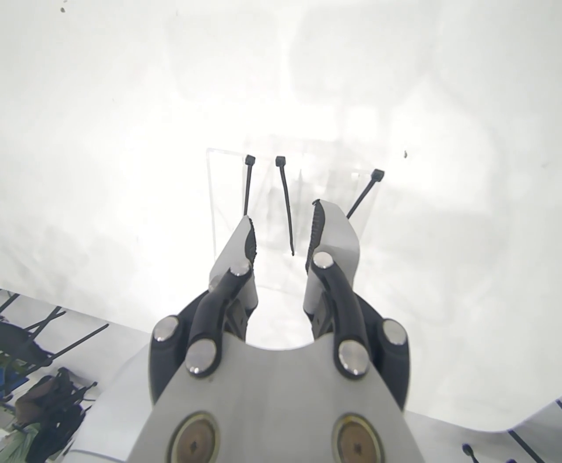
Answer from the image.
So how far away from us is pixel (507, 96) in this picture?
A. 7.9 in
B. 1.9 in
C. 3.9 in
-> C
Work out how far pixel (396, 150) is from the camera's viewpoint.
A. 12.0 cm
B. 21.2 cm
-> A
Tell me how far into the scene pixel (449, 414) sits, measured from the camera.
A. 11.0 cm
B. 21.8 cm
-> B
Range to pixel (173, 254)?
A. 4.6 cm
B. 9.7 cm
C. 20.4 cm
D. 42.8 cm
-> C
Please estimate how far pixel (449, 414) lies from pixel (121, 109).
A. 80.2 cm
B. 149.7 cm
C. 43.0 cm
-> C
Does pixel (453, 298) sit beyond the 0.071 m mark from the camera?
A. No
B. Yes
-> B
